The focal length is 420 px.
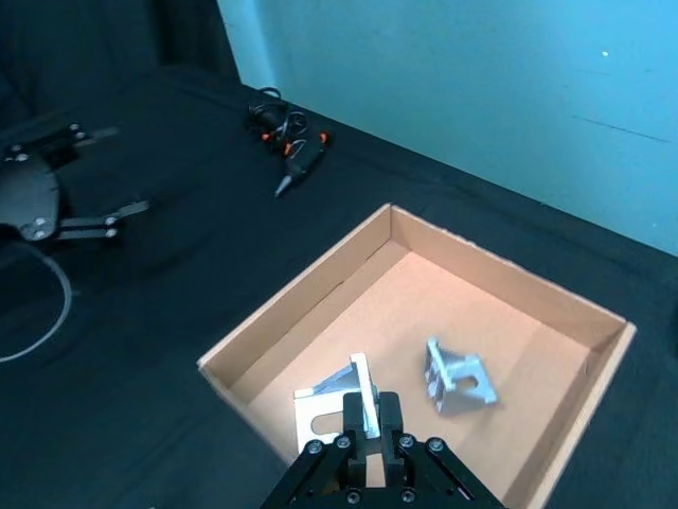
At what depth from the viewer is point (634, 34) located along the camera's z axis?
1.627ft

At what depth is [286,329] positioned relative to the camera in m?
0.323

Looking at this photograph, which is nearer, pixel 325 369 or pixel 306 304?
pixel 325 369

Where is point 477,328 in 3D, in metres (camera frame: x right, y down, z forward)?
(0.106, 0.056, 0.318)

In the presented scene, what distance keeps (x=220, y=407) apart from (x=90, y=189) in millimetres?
338

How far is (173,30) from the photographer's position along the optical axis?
77.8 cm

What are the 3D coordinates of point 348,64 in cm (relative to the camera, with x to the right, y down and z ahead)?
(2.0, -39.1, 84.9)

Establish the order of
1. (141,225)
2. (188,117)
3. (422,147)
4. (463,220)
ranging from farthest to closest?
(422,147), (188,117), (141,225), (463,220)

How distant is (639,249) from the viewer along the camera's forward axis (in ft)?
1.170

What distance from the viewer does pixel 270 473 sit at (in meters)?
0.258

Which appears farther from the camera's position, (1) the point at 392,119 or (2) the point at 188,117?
(1) the point at 392,119

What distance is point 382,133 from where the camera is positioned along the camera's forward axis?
2.920 feet

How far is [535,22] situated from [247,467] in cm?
63.0

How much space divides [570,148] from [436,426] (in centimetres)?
53.6

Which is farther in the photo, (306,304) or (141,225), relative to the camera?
(141,225)

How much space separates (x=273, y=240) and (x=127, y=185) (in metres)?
0.211

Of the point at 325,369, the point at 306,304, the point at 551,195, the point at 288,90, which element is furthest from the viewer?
the point at 288,90

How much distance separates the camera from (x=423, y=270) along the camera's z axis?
360 millimetres

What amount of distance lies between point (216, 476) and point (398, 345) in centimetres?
15.0

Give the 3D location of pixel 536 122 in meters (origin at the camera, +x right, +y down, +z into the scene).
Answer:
(0.307, -0.206, 0.642)

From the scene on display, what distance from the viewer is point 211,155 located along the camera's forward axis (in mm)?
511

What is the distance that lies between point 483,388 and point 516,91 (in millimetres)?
525

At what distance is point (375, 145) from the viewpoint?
1.628 feet
